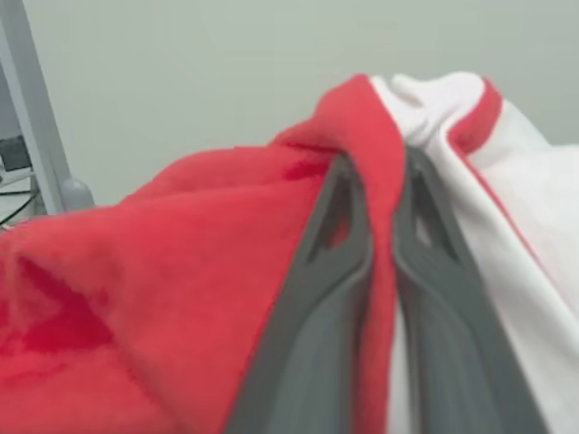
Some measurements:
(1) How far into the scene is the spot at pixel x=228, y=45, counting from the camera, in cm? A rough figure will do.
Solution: 64 cm
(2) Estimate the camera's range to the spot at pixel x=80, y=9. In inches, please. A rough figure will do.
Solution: 27 in
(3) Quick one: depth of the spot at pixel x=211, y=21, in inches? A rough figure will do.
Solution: 25 in
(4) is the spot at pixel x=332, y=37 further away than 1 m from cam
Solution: No
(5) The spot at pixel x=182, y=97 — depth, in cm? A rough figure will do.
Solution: 70 cm
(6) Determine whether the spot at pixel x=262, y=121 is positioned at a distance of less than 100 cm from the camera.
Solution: Yes
